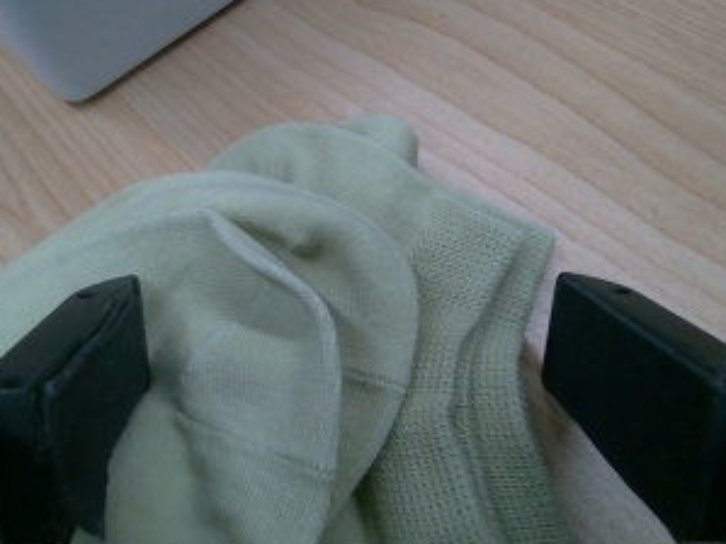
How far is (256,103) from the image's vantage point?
0.426ft

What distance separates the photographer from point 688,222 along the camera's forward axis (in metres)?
0.12

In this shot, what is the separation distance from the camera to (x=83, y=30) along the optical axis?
110mm

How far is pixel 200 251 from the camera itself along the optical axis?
8.3 centimetres

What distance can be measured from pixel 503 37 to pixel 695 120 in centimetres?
4.9

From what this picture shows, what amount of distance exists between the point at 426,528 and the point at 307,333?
0.03 m

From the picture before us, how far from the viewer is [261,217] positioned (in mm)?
86

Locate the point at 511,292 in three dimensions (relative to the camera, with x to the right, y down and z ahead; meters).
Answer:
(0.028, 0.004, 0.105)

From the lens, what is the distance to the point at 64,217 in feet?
0.37

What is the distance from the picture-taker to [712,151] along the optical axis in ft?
0.42

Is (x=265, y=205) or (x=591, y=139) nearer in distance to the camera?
(x=265, y=205)

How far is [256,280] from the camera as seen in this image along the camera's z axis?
0.269ft

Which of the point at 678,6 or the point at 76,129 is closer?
the point at 76,129

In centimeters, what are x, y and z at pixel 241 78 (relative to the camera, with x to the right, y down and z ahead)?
(-3.2, -5.0, 13.3)

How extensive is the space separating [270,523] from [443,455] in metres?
0.03

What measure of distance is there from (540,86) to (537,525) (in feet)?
0.33

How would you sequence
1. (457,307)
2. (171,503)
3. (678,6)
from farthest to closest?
(678,6), (457,307), (171,503)

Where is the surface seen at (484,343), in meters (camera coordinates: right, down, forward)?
(0.021, 0.013, 0.098)

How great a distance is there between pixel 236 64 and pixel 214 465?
0.10m

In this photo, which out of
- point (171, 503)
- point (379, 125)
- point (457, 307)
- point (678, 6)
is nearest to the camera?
point (171, 503)

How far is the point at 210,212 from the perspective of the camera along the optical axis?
0.277 feet

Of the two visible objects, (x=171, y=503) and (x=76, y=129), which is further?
(x=76, y=129)

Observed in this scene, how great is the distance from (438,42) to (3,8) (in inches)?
3.99
